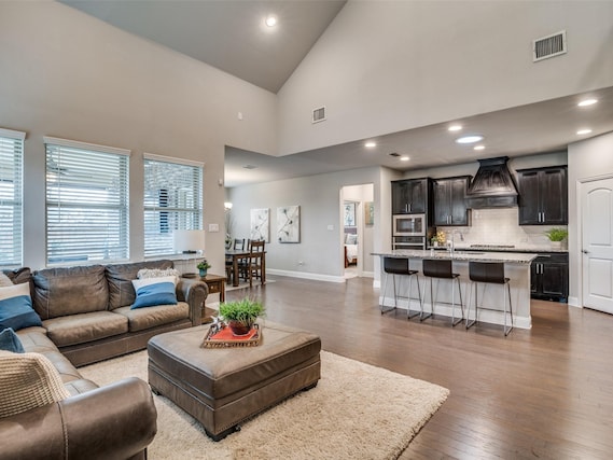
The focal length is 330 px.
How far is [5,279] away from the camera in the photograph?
3125 millimetres

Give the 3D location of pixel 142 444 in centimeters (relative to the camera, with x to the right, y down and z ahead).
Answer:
(-67, 88, 135)

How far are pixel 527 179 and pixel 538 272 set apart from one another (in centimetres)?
178

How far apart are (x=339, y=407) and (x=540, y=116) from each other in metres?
4.39

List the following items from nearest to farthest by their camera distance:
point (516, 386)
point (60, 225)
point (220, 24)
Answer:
1. point (516, 386)
2. point (60, 225)
3. point (220, 24)

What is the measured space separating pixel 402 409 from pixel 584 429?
118cm

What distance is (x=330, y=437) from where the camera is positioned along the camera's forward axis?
6.78 ft

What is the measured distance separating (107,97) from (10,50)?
100 centimetres

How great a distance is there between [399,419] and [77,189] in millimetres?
4465

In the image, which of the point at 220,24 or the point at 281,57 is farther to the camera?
the point at 281,57

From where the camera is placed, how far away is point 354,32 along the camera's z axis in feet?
17.7

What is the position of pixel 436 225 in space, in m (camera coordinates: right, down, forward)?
(3.02, -0.10, 7.56)

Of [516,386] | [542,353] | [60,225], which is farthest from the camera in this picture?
[60,225]

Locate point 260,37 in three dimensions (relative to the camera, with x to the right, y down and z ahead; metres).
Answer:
(-0.76, -3.17, 5.40)

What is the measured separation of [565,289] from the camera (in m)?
5.63

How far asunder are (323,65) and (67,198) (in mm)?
4516

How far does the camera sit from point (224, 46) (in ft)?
17.5

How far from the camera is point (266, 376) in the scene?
2271 mm

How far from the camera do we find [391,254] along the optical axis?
5110 millimetres

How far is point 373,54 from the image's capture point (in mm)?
5144

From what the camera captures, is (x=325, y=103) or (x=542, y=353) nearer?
(x=542, y=353)

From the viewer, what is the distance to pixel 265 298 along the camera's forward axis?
20.6 ft
